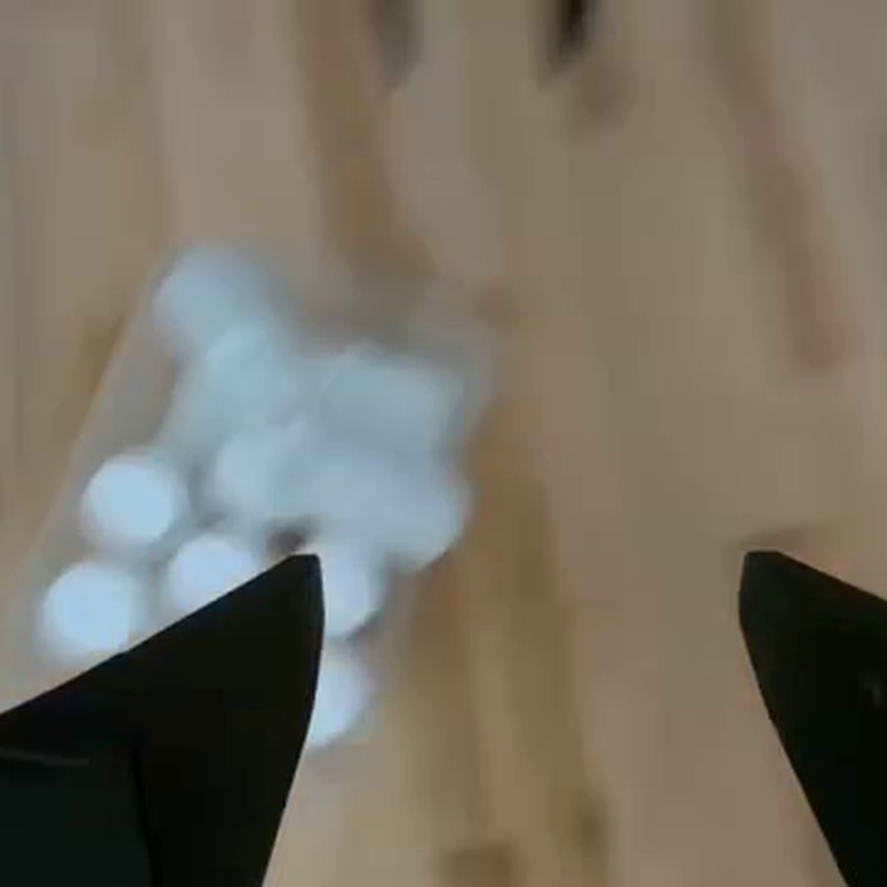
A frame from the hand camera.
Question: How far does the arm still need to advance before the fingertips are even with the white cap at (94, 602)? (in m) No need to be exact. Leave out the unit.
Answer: 0.16

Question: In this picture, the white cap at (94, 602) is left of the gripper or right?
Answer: left

